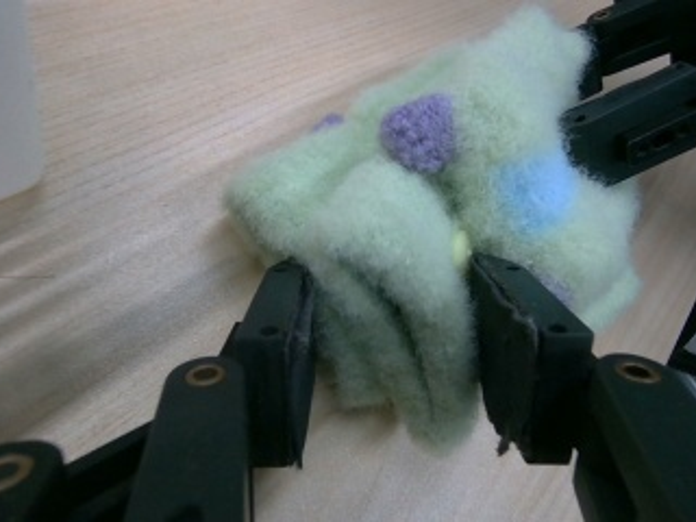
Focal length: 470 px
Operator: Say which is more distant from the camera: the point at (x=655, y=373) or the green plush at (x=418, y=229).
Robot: the green plush at (x=418, y=229)
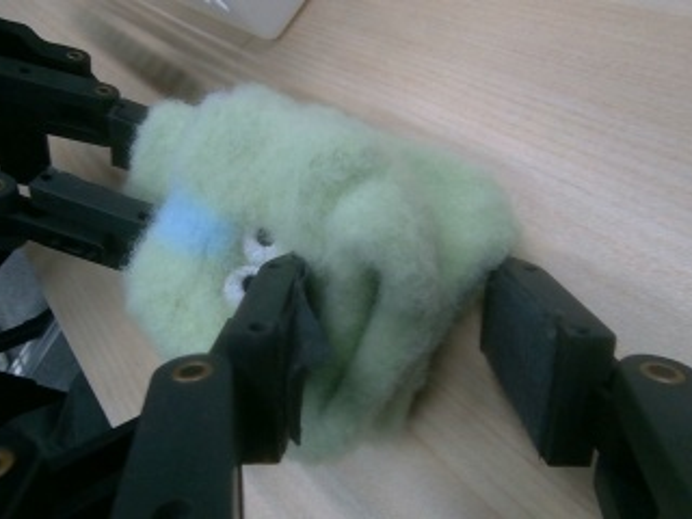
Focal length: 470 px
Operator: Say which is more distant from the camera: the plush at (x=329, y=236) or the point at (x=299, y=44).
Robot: the point at (x=299, y=44)
